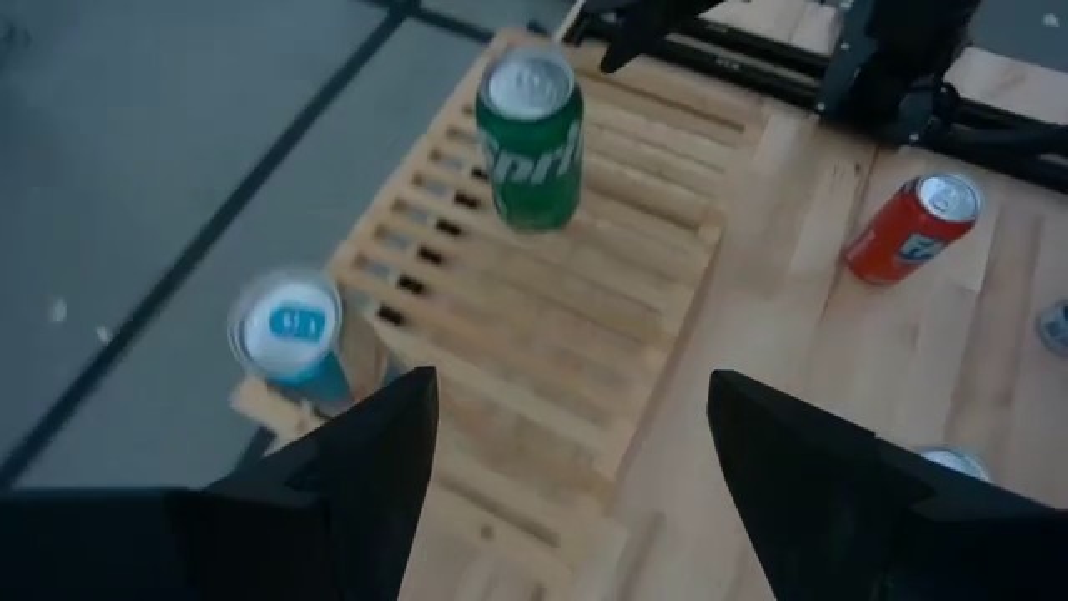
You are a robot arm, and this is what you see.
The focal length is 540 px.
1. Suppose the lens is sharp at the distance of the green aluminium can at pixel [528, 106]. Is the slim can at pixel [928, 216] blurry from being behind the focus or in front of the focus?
Behind the focus.
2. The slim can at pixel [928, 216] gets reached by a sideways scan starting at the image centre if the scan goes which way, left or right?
Right.
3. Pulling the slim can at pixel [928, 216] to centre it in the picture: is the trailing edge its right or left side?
Right.
